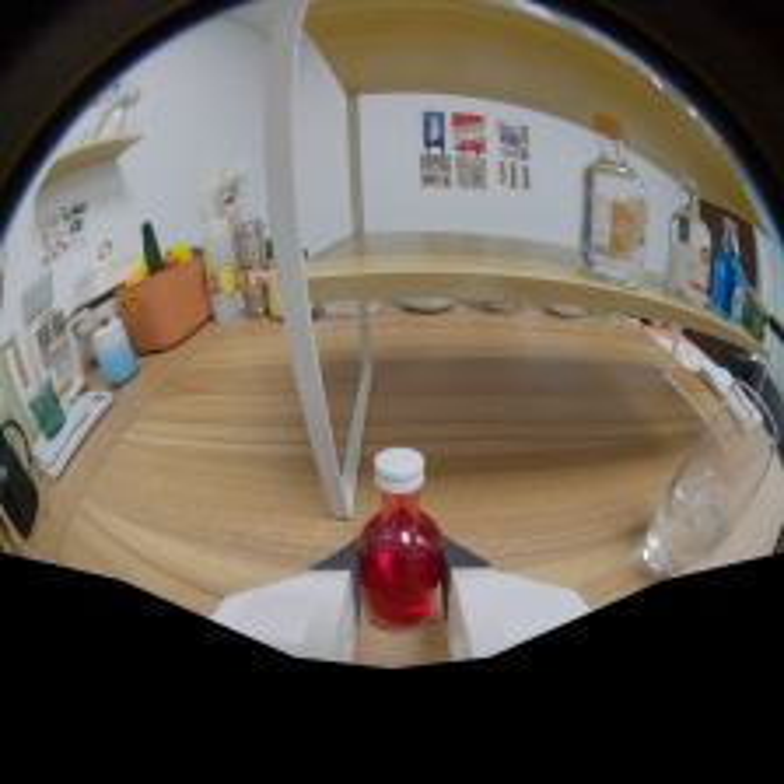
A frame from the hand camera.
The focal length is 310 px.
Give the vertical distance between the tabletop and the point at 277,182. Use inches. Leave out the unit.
7.8

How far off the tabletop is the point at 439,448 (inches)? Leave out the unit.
0.0

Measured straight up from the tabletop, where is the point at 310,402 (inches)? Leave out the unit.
4.0

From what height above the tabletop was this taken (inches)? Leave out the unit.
7.1

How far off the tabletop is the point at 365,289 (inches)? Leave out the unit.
6.0

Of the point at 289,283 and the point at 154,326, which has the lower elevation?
point at 154,326

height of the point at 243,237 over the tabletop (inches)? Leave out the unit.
6.6

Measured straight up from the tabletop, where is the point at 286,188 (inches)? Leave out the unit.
7.6

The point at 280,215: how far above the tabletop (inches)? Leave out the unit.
7.2

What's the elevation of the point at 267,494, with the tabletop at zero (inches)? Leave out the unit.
0.0

